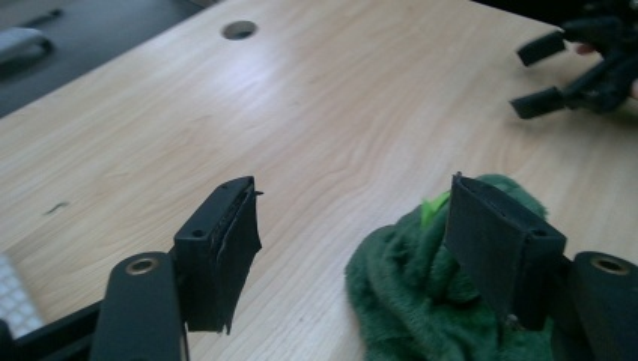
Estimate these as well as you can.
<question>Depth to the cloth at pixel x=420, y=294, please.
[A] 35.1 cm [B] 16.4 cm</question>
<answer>B</answer>
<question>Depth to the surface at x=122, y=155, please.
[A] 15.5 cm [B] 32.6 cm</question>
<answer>B</answer>
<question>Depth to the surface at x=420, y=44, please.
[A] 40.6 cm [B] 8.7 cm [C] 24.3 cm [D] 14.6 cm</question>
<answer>A</answer>
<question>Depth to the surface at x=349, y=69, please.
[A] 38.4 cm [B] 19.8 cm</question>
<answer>A</answer>
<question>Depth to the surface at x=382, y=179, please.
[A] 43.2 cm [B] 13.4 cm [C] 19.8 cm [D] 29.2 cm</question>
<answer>D</answer>
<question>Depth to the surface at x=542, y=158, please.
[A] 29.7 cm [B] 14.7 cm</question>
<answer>A</answer>
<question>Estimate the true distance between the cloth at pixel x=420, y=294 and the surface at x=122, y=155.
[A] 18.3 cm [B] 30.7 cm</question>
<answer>B</answer>
